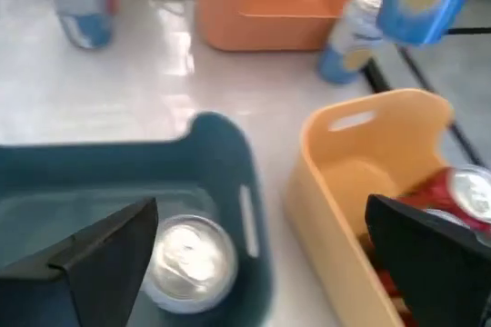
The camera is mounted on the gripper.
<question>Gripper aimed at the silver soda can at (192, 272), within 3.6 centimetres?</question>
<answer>no</answer>
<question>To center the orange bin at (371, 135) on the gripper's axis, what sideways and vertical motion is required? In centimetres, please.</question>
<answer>The in-plane displacement from the gripper axis to the orange bin at (371, 135) amounts to 15 centimetres right and 4 centimetres down.</answer>
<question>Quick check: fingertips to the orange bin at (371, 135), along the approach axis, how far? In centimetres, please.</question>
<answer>24 centimetres from the fingertips.</answer>
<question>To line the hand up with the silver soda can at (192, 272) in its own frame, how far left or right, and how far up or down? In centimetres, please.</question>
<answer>Move the gripper 4 centimetres left and 7 centimetres down.</answer>
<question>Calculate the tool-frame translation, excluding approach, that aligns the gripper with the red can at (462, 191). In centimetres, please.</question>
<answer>The in-plane displacement from the gripper axis to the red can at (462, 191) amounts to 18 centimetres right and 5 centimetres down.</answer>
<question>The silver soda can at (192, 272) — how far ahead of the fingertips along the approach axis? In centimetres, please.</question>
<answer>Around 5 centimetres forward.</answer>
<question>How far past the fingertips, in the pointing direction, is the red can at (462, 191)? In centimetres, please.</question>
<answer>Approximately 13 centimetres.</answer>
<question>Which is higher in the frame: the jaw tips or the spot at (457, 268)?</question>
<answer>The jaw tips are higher in the frame.</answer>
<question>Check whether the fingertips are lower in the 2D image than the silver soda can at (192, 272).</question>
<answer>No.</answer>
